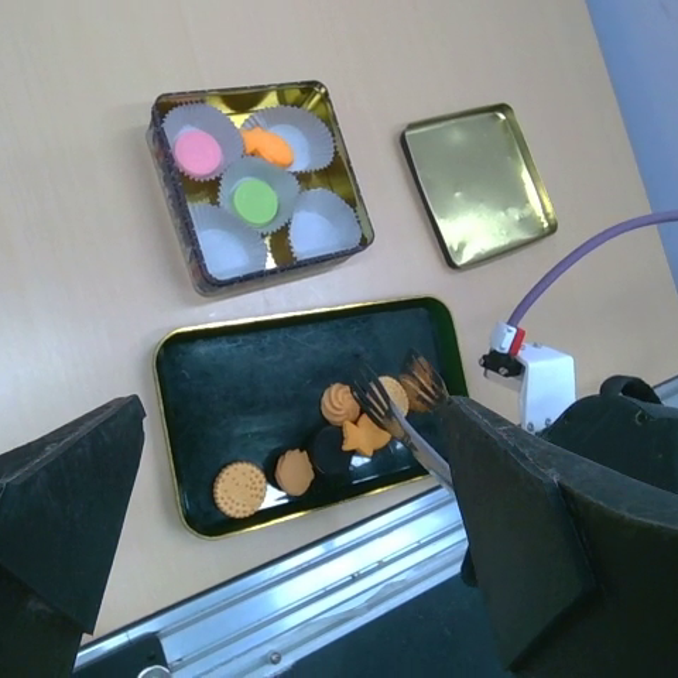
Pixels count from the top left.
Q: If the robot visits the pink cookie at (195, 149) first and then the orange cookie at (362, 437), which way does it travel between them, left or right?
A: Right
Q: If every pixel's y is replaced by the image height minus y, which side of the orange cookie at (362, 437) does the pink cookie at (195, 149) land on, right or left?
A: Left
